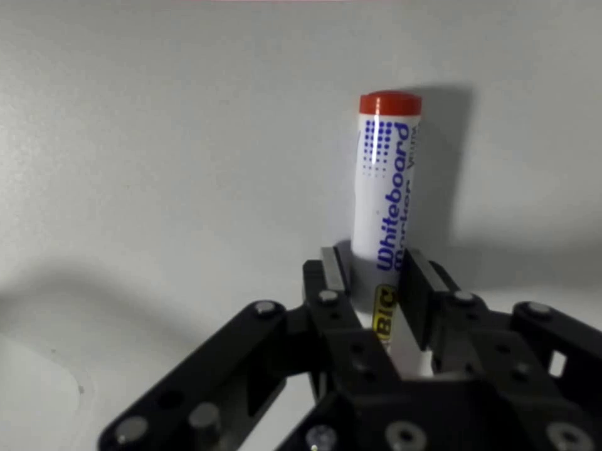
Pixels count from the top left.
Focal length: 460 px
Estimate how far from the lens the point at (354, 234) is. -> 6.7 in
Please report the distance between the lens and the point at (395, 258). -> 6.5 in
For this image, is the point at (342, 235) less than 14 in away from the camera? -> yes
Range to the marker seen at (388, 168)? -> 6.1 in
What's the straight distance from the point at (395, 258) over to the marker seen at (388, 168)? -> 1.3 in
